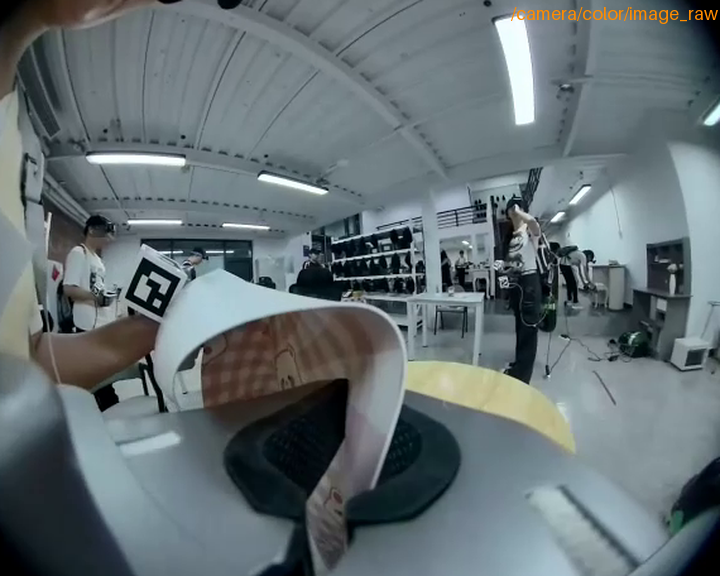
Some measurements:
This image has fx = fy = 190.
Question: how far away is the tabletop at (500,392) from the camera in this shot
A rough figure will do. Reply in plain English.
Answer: It's about 0.4 meters away.

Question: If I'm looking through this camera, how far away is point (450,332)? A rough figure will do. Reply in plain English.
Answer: About 3.0 meters.

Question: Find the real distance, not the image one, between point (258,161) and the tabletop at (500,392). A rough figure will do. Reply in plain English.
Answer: The distance is about 3.5 meters.

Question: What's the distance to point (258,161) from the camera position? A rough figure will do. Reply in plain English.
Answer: I'd estimate 2.3 meters.

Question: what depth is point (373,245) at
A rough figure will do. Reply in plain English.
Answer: Maybe 3.7 meters.

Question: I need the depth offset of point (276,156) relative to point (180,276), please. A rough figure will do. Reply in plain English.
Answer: Roughly 2.2 meters farther from the camera.

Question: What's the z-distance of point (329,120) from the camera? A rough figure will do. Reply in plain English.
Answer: It's about 1.8 meters away.

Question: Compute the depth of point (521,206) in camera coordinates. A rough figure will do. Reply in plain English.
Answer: The depth is 1.3 meters.

